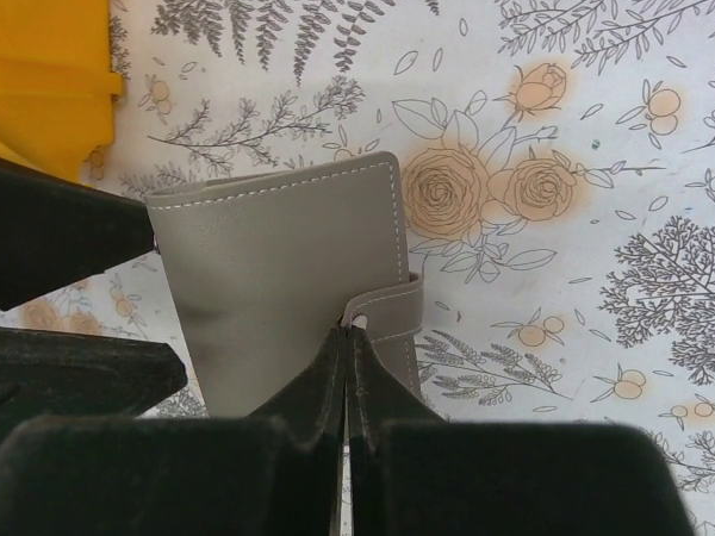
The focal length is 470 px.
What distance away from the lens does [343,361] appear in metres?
0.114

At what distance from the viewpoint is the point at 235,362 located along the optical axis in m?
0.151

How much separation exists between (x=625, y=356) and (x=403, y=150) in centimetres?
13.4

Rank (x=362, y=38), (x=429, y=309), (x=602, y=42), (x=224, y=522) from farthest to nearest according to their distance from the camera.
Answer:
(x=429, y=309) → (x=362, y=38) → (x=602, y=42) → (x=224, y=522)

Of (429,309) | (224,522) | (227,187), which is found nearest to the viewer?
(224,522)

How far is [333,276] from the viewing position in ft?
0.480

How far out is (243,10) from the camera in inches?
8.45

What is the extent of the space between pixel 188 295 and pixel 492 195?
0.133 metres

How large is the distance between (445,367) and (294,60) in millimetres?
163

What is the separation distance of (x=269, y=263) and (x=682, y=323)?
0.173 meters

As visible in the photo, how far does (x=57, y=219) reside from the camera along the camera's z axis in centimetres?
17.3

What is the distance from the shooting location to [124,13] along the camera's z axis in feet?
0.768

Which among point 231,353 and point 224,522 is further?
point 231,353

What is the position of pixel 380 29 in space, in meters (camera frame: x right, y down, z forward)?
(0.010, -0.101, 0.199)

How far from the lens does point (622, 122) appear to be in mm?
181

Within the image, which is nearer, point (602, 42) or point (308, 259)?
point (308, 259)

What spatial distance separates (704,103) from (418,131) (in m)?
0.106

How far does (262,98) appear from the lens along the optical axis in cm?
22.4

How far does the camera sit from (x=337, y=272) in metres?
0.146

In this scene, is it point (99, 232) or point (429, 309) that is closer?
point (99, 232)

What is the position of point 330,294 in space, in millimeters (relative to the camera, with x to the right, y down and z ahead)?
(-9, 9, 148)

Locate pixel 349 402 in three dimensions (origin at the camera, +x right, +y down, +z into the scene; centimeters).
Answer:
(-0.2, 2.6, 9.0)

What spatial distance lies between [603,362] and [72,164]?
0.271 metres
